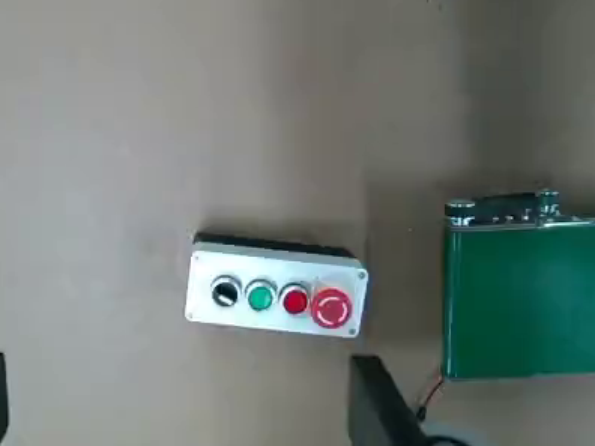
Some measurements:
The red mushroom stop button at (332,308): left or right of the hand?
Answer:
right
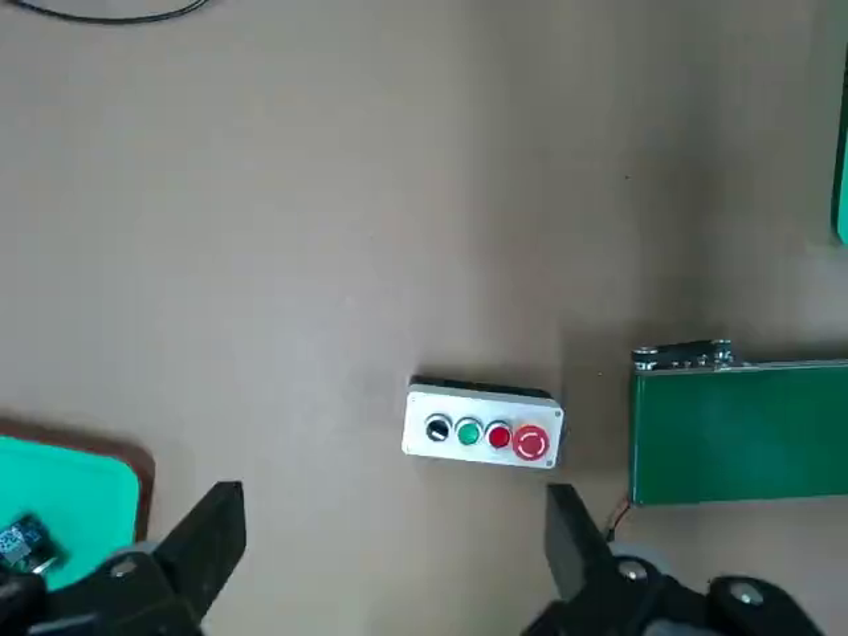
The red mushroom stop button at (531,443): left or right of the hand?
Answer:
right
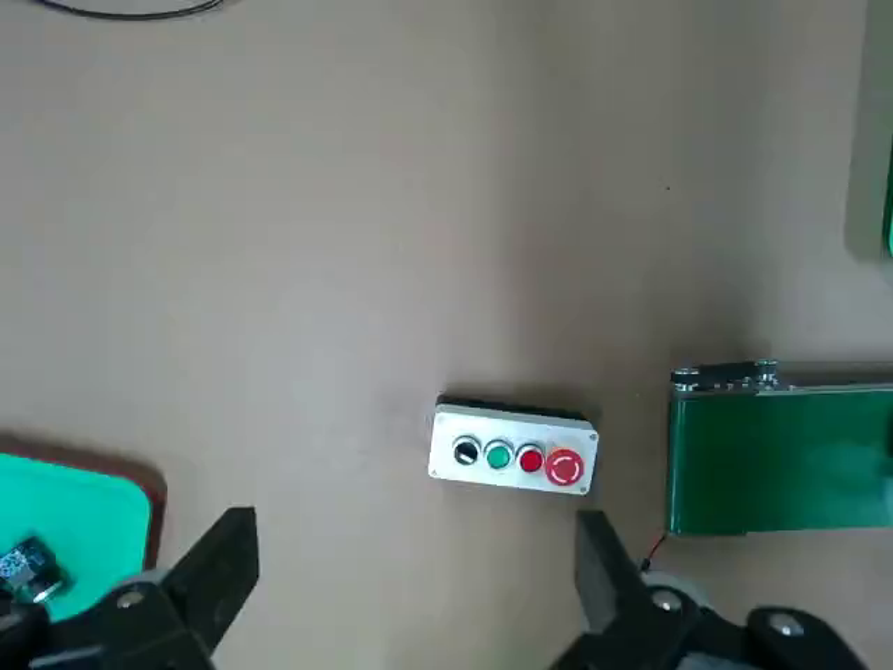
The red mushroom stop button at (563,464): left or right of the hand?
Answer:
right
